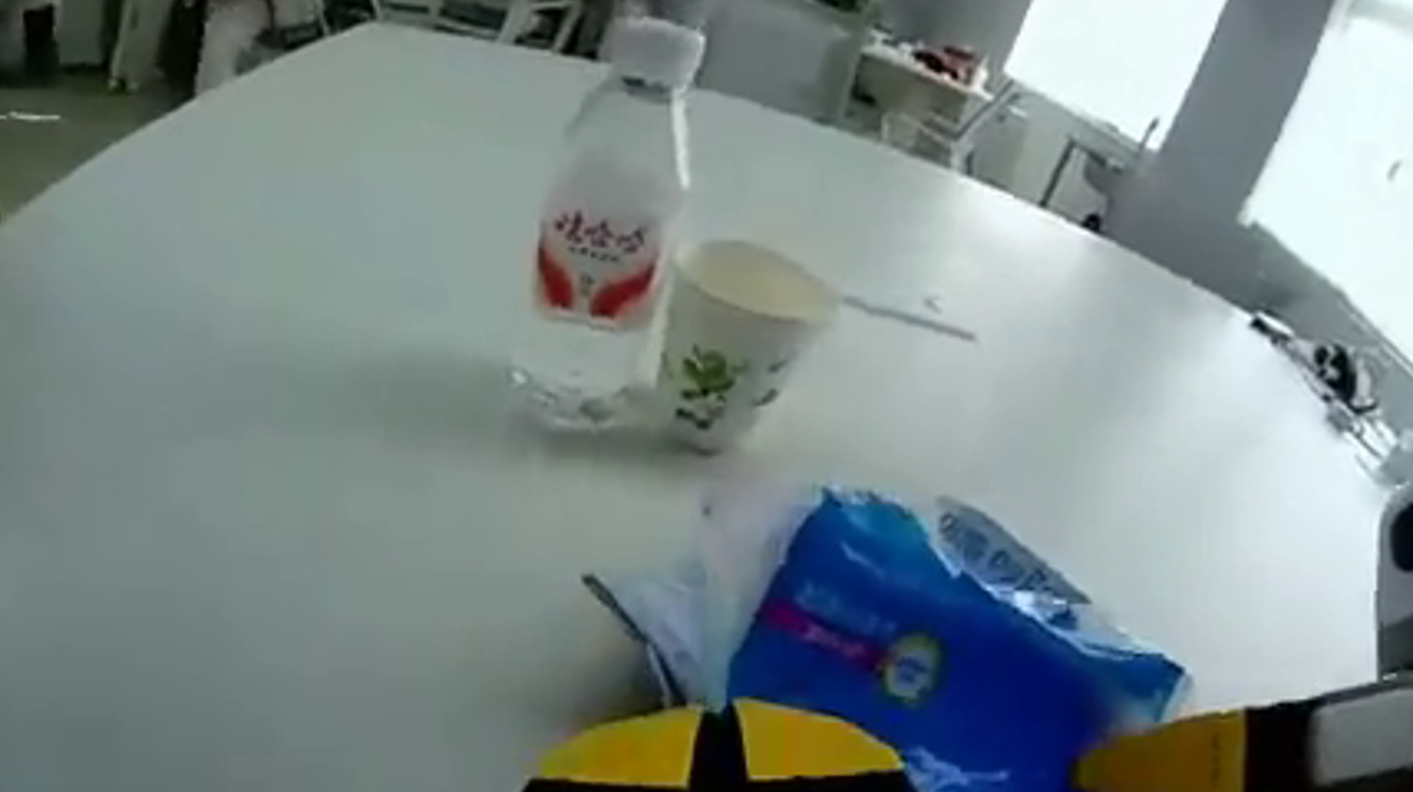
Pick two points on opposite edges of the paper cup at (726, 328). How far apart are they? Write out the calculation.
Actual span ≈ 9.4 cm
Edge pixels: (662, 421), (778, 256)
Span in pixels = √((778 − 662)² + (421 − 256)²) = 202 px
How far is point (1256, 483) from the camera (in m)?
0.53
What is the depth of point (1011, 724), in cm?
15.4
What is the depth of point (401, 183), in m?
0.46
